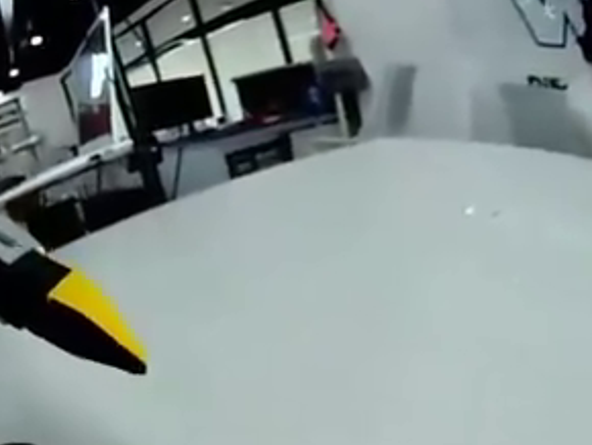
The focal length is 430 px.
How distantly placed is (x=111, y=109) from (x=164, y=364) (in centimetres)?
53.1

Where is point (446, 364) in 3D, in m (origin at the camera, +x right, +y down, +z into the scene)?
(0.080, 0.067, 0.205)

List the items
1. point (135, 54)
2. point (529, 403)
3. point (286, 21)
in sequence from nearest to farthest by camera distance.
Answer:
point (529, 403) < point (286, 21) < point (135, 54)

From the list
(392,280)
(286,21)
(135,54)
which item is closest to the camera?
(392,280)

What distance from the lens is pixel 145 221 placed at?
60.4 centimetres

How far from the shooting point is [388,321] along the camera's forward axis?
252mm

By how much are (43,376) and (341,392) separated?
0.187 meters

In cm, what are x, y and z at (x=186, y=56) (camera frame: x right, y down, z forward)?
(-99.1, -175.7, 413.4)

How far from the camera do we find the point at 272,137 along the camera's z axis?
7.472ft

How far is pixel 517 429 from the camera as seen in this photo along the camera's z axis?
0.509ft

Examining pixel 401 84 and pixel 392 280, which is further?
pixel 401 84

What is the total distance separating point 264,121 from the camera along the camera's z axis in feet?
7.876

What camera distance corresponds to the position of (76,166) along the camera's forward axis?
1.940 feet

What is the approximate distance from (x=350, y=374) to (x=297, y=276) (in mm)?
134

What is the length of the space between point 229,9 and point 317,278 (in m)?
4.001

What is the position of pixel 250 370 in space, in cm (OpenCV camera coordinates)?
(-2.3, 7.7, 21.6)

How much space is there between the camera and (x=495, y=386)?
184 mm

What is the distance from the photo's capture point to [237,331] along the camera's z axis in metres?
0.259

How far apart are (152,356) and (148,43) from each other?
4.768 m

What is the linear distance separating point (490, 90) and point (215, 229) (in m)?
2.039

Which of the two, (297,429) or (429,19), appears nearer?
(297,429)

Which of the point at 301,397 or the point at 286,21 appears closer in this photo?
the point at 301,397

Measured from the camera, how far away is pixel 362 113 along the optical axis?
8.234 feet
